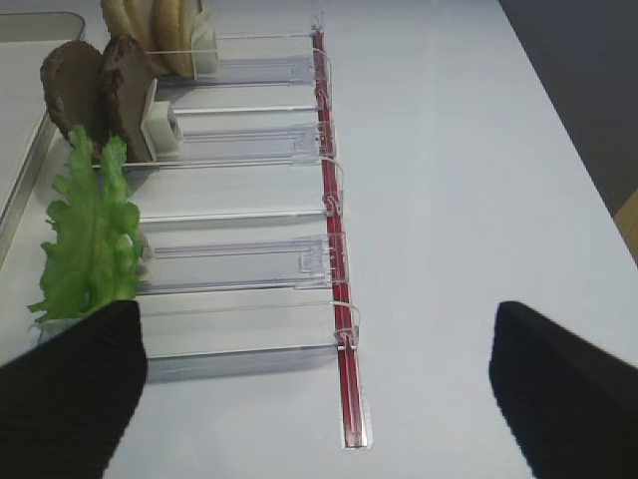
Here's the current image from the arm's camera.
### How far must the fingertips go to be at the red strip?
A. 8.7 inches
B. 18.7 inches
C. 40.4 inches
A. 8.7 inches

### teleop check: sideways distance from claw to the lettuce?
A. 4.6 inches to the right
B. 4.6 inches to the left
B. 4.6 inches to the left

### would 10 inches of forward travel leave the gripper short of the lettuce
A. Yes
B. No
B. No

